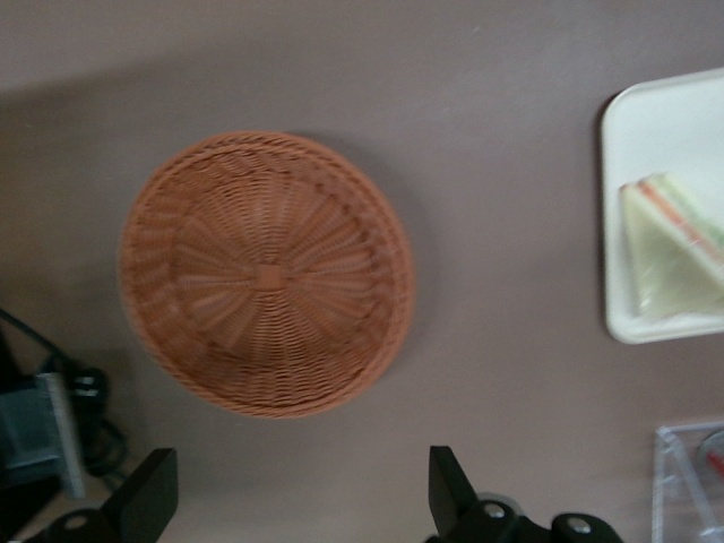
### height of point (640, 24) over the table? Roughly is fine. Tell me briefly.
It's 0 inches up.

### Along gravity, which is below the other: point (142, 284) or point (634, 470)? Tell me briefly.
It's point (634, 470).

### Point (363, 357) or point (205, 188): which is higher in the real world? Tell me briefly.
It's point (363, 357).

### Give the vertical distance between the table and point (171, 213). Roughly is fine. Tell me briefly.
It's 1 inch up.

